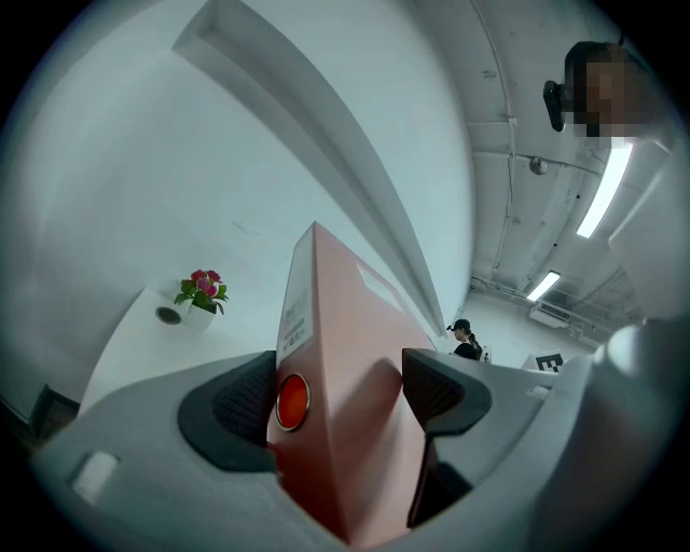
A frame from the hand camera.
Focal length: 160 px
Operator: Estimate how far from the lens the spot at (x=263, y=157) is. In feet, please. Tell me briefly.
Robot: Looks like 1.3 feet.
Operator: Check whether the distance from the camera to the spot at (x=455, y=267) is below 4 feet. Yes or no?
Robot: no
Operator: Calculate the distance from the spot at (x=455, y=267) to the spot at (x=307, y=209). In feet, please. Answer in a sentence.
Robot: They're about 6.4 feet apart.
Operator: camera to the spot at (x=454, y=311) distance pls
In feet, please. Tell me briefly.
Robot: Around 9.7 feet.
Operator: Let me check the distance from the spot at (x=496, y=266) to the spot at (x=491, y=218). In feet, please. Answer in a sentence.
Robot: I'd say 4.7 feet.
